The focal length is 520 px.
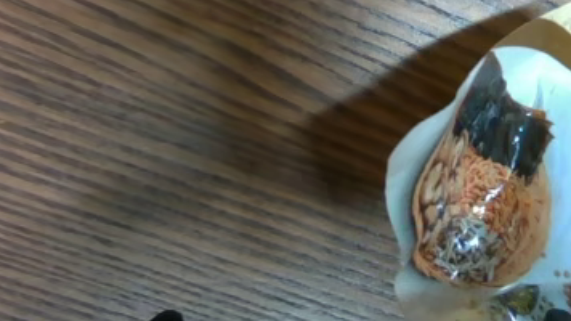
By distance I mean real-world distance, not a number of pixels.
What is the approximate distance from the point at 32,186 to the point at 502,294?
0.10 meters

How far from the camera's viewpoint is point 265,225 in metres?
0.12

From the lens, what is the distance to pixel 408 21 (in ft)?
0.37

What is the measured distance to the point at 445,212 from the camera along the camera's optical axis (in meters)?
0.09

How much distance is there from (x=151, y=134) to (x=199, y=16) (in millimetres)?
28

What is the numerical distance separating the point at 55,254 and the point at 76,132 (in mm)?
29

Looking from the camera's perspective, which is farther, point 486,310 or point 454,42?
point 454,42

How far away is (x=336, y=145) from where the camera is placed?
119 millimetres

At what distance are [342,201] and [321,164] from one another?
0.01 m

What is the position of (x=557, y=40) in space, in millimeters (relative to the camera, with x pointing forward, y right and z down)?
(89, 50, -22)

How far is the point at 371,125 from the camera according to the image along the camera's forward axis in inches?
4.64

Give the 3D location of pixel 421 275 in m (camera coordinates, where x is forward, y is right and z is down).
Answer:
(0.092, 0.025, 0.021)

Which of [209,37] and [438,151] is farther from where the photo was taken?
[209,37]

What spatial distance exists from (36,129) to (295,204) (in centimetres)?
6.0

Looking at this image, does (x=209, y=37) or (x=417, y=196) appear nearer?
(x=417, y=196)

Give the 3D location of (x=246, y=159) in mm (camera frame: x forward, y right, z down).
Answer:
(121, -8, 0)

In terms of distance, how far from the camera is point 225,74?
11.8cm

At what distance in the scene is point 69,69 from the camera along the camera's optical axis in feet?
0.40

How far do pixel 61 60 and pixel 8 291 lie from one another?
5.6cm

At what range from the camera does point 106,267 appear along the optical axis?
0.13 meters

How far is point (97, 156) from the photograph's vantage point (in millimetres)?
124
